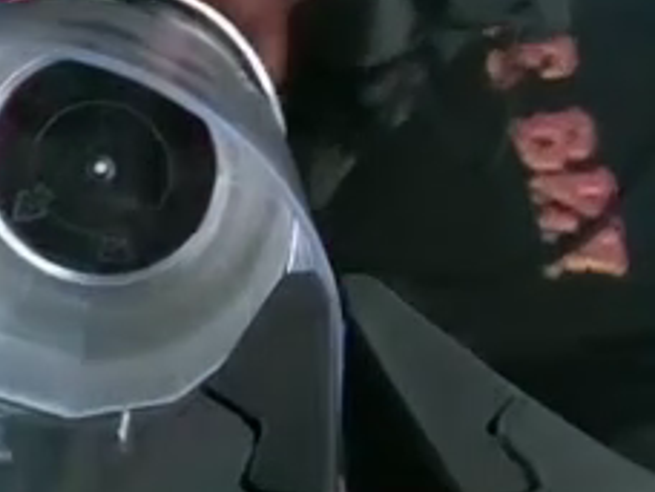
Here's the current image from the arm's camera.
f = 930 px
the spot at <627, 4> distance to camera ... 0.705m.
the spot at <630, 225> camera depth ... 0.707m.
the spot at <489, 182> distance from viewpoint ... 0.696m.
the spot at <475, 378> camera range ... 0.080m.
farther one between the spot at <521, 246> and the spot at <377, 358> ... The spot at <521, 246>.
depth at the spot at <349, 438> ... 0.094m.
